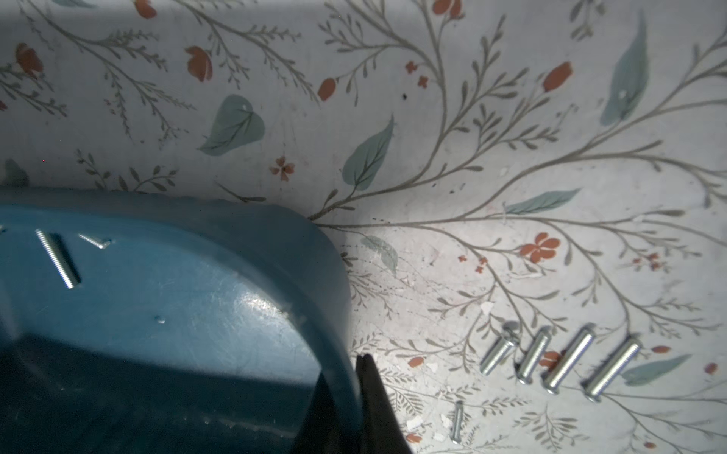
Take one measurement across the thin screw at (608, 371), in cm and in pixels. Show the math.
Physical size ≈ 4.5 cm
Endpoints: (588, 399), (635, 338)
Apparent size = √((635 − 588)² + (399 − 338)²) = 77 px
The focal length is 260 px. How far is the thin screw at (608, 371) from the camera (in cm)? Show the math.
Depth = focal length × physical size ÷ apparent size = 260 × 4.5 ÷ 77 = 15.2 cm
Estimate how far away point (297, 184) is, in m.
0.121
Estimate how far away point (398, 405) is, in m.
0.182
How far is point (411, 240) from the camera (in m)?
0.127
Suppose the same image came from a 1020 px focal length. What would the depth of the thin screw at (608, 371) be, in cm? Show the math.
Depth = focal length × physical size ÷ apparent size = 1020 × 4.5 ÷ 77 = 59.6 cm
